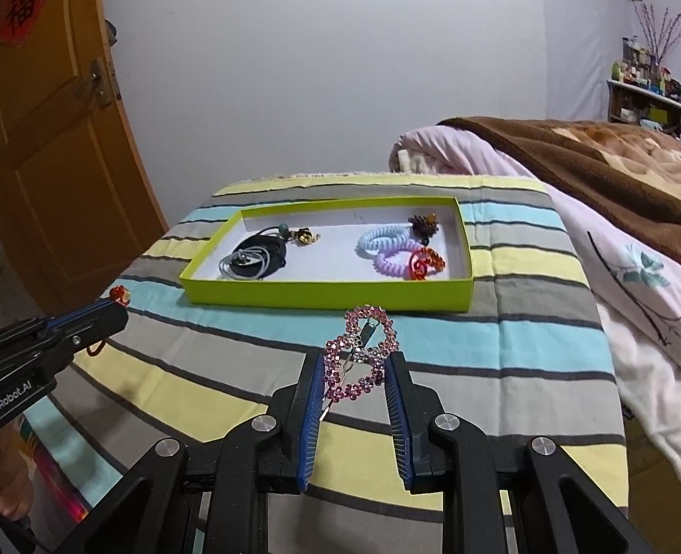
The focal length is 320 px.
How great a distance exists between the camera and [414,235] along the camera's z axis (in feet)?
1.129

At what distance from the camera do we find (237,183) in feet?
1.982

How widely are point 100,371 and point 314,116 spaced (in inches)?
49.69

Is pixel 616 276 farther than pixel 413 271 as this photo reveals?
Yes

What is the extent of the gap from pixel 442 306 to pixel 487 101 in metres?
1.542

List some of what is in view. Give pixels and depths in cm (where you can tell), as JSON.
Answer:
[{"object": "lime-green tray", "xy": [328, 293], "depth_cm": 26.2}, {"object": "orange door", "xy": [42, 139]}, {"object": "pink rhinestone hair clip", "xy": [362, 349], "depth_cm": 13.1}]

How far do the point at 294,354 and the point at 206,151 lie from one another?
127.8 cm

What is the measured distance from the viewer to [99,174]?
2.868ft

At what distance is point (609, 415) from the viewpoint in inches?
5.62

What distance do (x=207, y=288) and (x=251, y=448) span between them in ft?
0.826

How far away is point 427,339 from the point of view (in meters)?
0.235

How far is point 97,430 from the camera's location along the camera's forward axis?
0.197 metres

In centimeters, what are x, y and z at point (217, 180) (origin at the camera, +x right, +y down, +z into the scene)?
(-55.1, -43.0, 131.8)

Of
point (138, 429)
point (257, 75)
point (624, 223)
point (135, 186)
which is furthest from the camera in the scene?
point (257, 75)

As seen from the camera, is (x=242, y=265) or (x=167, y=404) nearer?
(x=167, y=404)

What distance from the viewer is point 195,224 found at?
1.590 feet

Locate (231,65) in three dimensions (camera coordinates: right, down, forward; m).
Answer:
(-0.448, -0.853, 1.035)

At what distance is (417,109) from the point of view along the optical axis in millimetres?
1293
